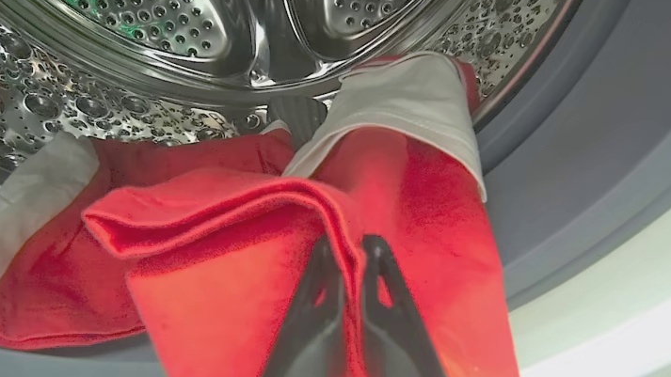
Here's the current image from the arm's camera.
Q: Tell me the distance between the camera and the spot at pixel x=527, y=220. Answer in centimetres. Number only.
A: 15.8
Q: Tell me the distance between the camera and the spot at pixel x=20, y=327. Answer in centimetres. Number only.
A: 15.9
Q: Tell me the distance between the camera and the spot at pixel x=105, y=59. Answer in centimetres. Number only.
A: 43.4
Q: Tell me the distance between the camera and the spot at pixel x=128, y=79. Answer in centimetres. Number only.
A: 43.5
